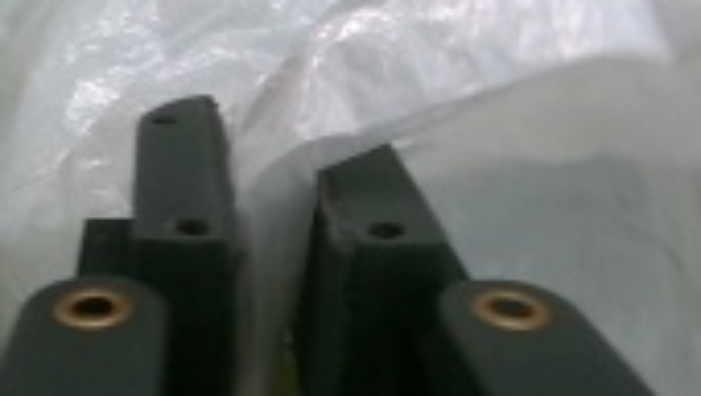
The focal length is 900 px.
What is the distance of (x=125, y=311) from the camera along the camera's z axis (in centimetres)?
7.3

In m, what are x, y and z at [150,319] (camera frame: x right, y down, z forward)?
(-0.016, 0.010, 0.072)

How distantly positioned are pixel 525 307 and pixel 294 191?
29 millimetres

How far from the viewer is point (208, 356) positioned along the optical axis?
0.081 metres

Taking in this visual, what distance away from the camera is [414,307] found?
8.4cm

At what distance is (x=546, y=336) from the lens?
75 mm

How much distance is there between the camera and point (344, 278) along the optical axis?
82mm

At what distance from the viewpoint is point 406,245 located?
0.272 feet

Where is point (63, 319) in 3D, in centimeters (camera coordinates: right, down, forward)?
(-2.3, 1.0, 7.0)

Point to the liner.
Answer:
(476, 96)

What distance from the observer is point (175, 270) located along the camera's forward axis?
0.262 ft

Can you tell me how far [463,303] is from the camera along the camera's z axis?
3.06 inches
